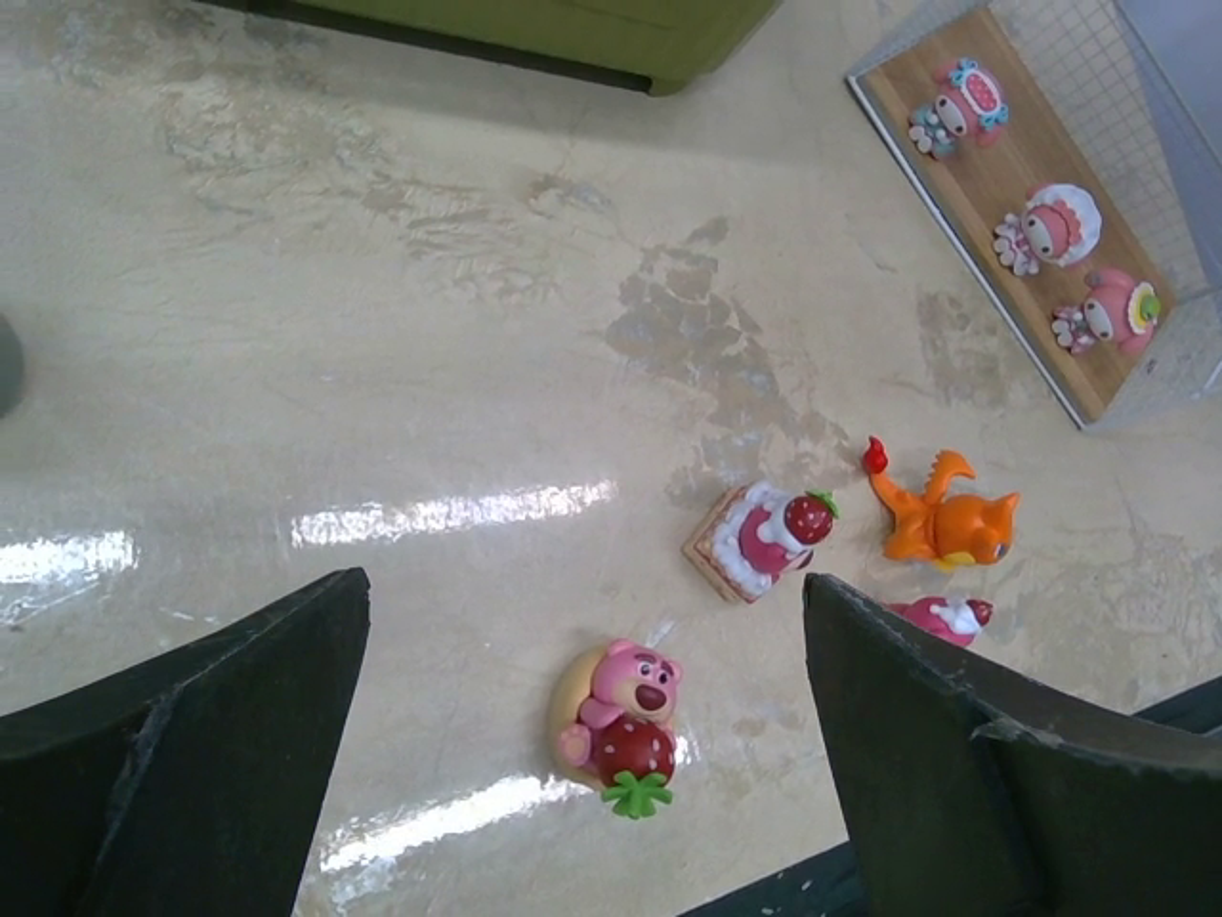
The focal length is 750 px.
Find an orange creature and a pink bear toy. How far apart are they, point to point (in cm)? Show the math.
Orange creature: pixel (961, 530), depth ~ 38.5 cm
Pink bear toy: pixel (1121, 310), depth ~ 47.4 cm
Offset in the image plane ~ 19.7 cm
Depth offset = 47.4 - 38.5 = 8.9 cm
Total distance = sqrt(offset in the image plane**2 + depth offset**2) = sqrt(19.7**2 + 8.9**2) = 21.6 cm
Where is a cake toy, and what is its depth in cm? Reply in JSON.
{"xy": [760, 533], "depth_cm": 32.8}
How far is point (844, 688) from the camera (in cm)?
11.9
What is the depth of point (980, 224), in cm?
51.2
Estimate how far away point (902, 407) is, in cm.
45.4
